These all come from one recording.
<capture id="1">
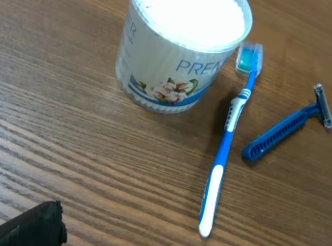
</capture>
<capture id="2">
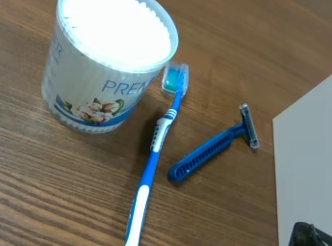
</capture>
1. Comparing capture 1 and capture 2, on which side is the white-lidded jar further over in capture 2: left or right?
Left
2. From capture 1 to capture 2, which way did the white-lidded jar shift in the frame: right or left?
Left
